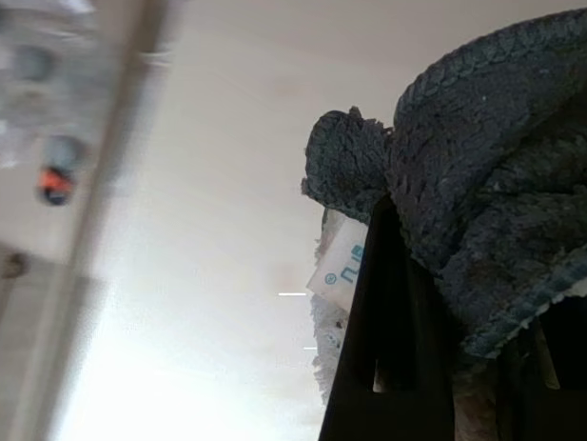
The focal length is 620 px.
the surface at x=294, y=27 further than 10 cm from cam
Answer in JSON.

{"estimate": true}

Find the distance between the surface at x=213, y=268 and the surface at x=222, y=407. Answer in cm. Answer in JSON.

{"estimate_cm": 7.0}

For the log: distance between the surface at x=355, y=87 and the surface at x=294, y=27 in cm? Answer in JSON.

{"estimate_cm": 5.3}

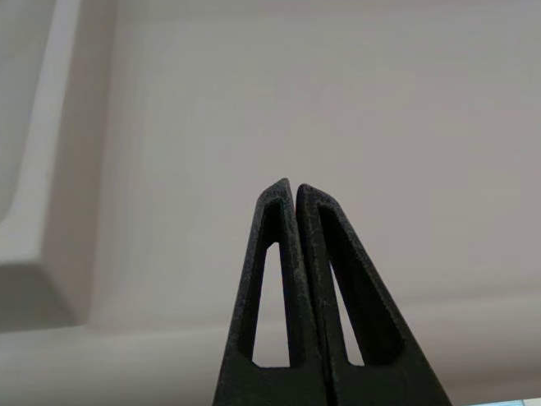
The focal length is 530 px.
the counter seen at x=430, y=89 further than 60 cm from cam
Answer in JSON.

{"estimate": false}

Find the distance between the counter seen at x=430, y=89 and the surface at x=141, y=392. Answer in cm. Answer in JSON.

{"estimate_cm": 26.1}

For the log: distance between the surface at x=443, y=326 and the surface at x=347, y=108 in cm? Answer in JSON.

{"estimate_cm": 16.3}

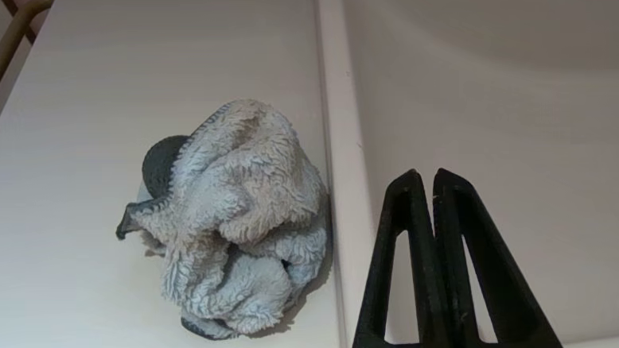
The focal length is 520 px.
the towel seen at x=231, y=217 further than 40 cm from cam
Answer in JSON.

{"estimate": false}

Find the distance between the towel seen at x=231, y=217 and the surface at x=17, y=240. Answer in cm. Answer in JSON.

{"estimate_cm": 17.0}

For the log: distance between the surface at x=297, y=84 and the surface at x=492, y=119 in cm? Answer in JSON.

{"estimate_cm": 14.7}

